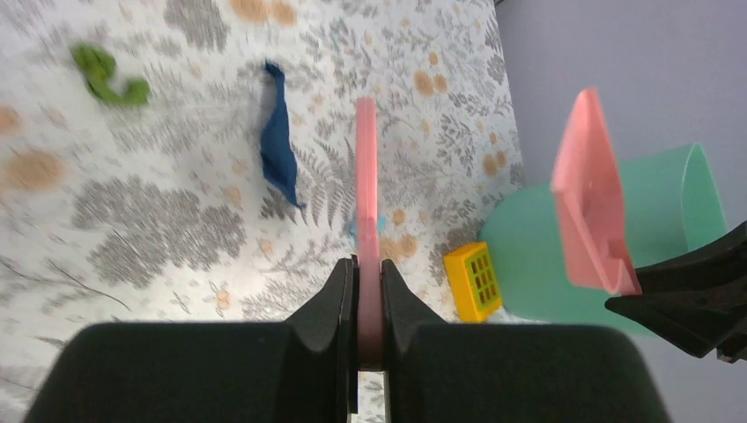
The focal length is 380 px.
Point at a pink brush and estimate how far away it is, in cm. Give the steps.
Location: (600, 269)
Edge pixels: (571, 112), (606, 290)
Apparent span = √((606 - 571)² + (290 - 112)²) = 181 px
Real span ≈ 14.1 cm
Distance from the camera = focal length · real span / apparent span = 380 · 14.1 / 181 = 29.6 cm
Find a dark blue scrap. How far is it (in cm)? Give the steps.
Location: (278, 158)
Edge pixels: (261, 138), (288, 134)
Apparent span = √((288 - 261)² + (138 - 134)²) = 27 px
Real span ≈ 2.8 cm
Distance from the camera = focal length · real span / apparent span = 380 · 2.8 / 27 = 39.4 cm
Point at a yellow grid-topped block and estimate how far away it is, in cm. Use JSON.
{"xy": [468, 264], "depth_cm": 51.3}
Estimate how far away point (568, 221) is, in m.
0.260
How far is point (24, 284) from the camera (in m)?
0.257
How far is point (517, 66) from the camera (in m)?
0.762
